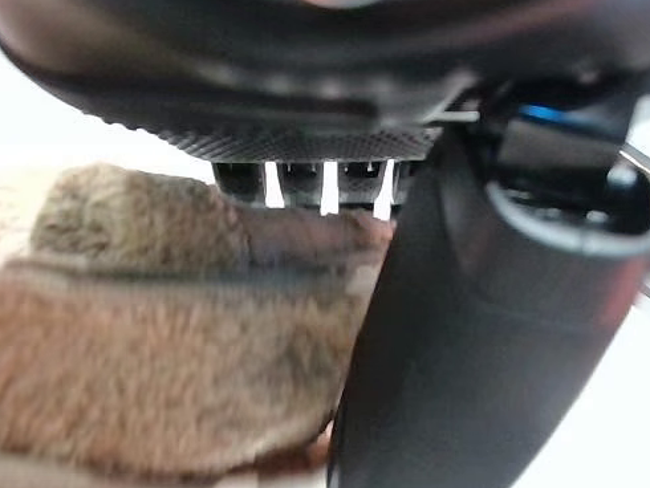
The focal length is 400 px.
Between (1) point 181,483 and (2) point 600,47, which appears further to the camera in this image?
(1) point 181,483

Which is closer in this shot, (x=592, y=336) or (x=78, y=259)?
(x=592, y=336)

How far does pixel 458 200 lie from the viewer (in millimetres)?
56

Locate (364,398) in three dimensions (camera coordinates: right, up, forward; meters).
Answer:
(0.007, -0.029, 0.075)

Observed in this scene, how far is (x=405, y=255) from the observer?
0.211 ft

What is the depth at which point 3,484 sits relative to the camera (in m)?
0.071

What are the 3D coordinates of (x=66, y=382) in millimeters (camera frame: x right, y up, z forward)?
(-48, -26, 75)

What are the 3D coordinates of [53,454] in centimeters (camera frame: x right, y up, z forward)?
(-5.0, -3.9, 7.5)

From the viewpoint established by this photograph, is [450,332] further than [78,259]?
No

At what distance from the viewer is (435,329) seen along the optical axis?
6.1 centimetres

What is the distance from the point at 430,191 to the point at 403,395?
3.5 cm

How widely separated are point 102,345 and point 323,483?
5.6 cm

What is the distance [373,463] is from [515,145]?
60 mm

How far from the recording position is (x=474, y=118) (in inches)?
2.38

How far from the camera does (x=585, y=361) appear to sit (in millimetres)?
57

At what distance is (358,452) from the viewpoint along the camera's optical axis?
0.247 ft

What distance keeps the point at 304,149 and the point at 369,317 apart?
34 millimetres

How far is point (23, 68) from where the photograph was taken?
5.7cm

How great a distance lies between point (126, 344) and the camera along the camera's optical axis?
7.8 cm

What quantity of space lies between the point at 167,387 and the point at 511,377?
0.063 m

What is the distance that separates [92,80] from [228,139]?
0.025 m
